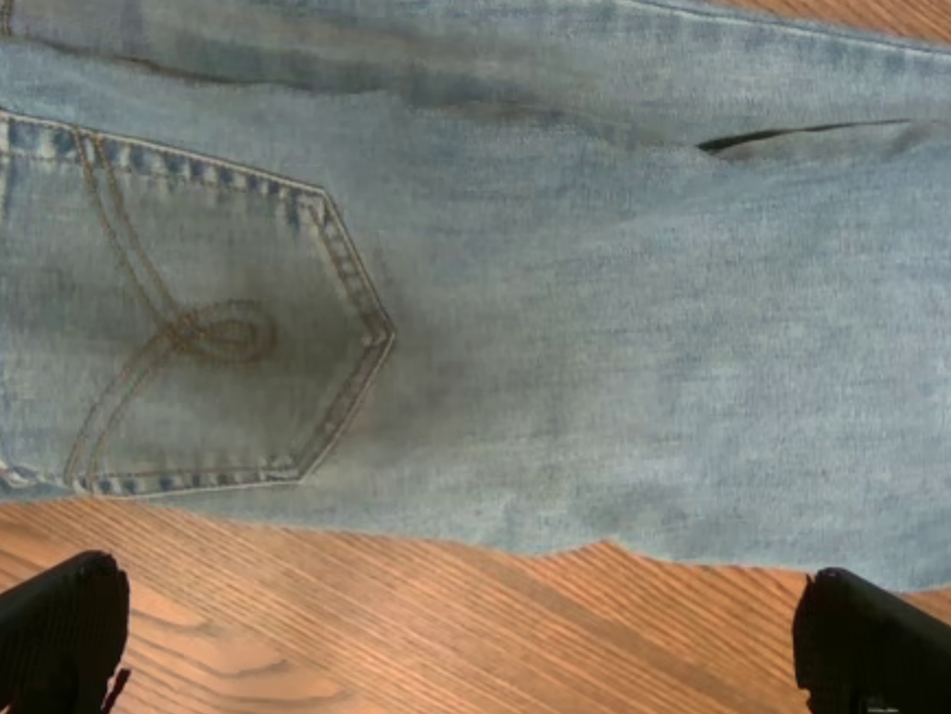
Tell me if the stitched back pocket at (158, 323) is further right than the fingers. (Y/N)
N.

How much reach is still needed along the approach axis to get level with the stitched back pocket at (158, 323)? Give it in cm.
~15.1 cm.

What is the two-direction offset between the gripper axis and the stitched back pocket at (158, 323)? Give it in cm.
10.6 cm left and 2.9 cm down.

